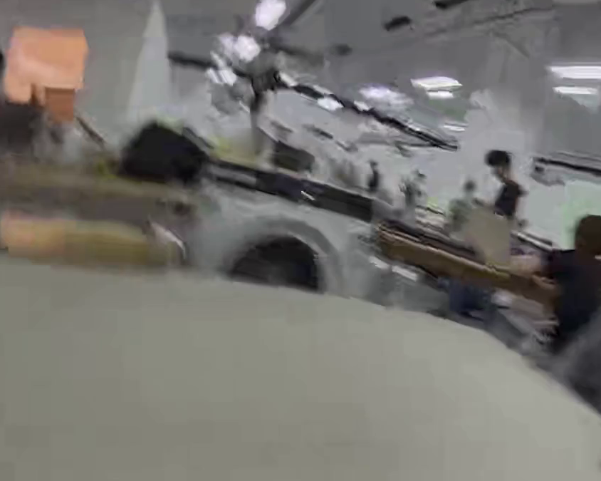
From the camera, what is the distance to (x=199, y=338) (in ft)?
1.91

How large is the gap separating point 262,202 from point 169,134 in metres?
0.35

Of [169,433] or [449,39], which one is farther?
[449,39]

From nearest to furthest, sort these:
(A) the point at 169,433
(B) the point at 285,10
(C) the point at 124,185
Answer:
(A) the point at 169,433 < (C) the point at 124,185 < (B) the point at 285,10

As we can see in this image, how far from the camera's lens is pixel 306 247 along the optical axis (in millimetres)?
1370

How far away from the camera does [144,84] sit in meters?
5.89

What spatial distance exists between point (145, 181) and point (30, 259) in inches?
16.28

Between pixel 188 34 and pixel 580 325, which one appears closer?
pixel 580 325

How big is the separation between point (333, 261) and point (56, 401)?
1.12 metres

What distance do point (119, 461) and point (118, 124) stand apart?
19.645ft

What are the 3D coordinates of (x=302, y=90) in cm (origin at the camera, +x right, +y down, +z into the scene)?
(11.1, -305.7, 804.4)

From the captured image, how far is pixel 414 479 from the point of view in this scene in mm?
376

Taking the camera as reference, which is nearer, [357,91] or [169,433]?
[169,433]

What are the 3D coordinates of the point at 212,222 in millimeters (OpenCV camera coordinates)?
(-265, -59, 1235)

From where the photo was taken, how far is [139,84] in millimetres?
5573

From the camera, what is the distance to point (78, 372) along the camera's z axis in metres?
0.39

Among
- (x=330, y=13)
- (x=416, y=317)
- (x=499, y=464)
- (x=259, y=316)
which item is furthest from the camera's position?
(x=330, y=13)

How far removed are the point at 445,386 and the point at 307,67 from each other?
27.465 feet

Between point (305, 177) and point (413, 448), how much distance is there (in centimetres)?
98.1

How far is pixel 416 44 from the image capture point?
7.77m

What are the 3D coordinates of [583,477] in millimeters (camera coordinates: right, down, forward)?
(473, 324, 475)

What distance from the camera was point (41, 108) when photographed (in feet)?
3.86

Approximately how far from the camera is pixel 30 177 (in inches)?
33.08
